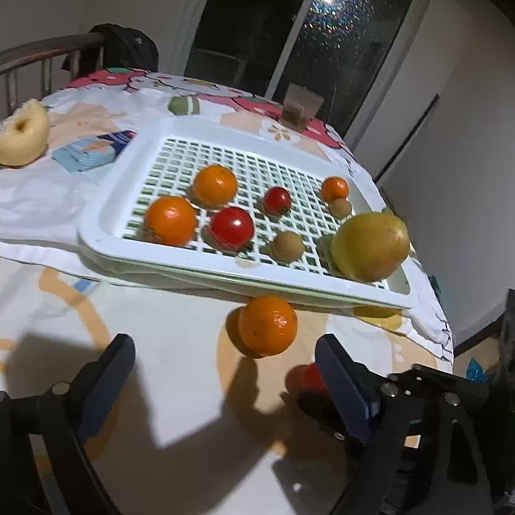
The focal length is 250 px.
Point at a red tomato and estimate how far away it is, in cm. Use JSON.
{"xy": [231, 227], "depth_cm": 18.2}
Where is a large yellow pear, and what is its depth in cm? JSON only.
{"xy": [369, 245], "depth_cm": 18.3}
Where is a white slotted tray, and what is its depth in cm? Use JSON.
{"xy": [161, 162], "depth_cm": 26.4}
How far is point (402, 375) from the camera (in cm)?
13.4
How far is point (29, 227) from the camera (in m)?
0.150
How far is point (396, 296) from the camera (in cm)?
19.0
